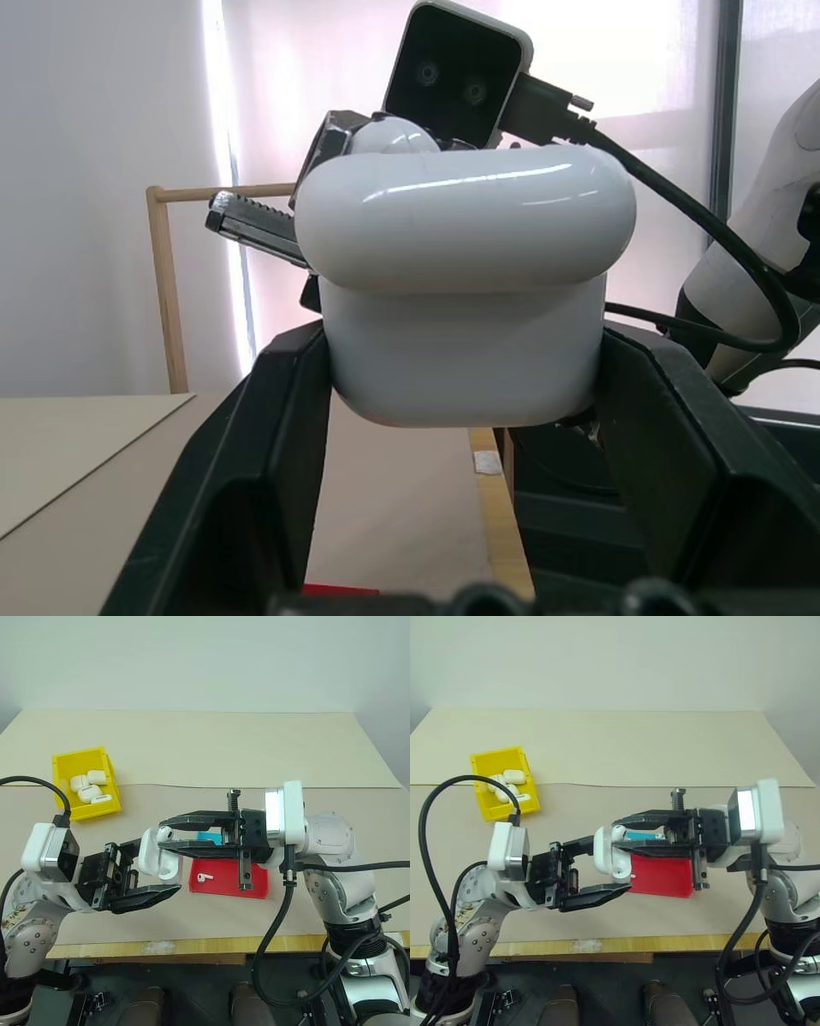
From where the picture was taken, the surface at [413, 45] is about 0.172 metres away.
From where the picture was taken, the white case at pixel [463, 296] is about 0.084 metres away.
From where the picture was taken, the surface at [309, 218] is about 0.077 metres away.
From where the picture was taken, the surface at [396, 201] is about 0.074 metres away.
From where the picture was taken, the surface at [295, 566] is about 0.070 metres away.
From where the picture was taken, the surface at [580, 243] is about 0.074 metres away.
The distance from the camera to the surface at [339, 220] is 0.074 metres.
